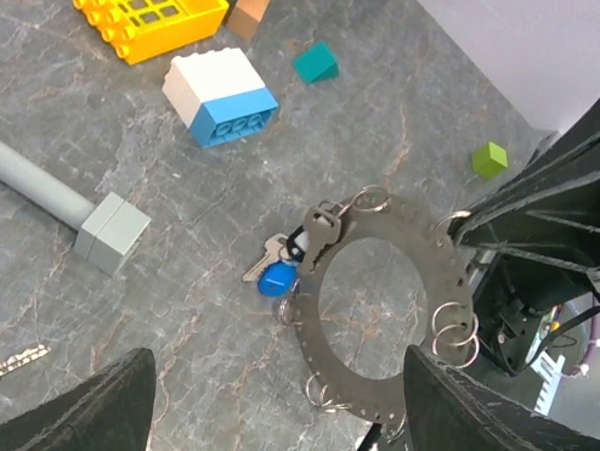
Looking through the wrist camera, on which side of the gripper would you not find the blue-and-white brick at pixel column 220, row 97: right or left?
Right.

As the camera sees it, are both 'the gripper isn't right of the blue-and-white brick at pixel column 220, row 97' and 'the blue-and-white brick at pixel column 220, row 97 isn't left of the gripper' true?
No.

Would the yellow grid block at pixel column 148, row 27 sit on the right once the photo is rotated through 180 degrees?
Yes.

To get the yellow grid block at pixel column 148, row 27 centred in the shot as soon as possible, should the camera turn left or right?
Left.

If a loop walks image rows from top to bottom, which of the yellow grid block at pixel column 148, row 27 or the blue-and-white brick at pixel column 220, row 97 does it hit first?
The yellow grid block.

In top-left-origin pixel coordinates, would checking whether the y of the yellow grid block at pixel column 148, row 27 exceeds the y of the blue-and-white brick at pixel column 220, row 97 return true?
No.

